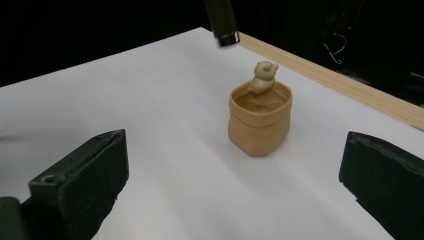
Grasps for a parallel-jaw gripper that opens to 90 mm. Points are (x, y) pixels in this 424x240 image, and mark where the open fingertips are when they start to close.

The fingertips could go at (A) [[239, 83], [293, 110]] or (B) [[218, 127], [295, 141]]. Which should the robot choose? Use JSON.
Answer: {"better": "A", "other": "slips"}

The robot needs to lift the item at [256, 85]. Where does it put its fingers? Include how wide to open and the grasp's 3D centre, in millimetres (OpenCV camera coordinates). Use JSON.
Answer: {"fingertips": [[224, 93], [299, 102]], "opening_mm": 90, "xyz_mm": [59, -26, 263]}

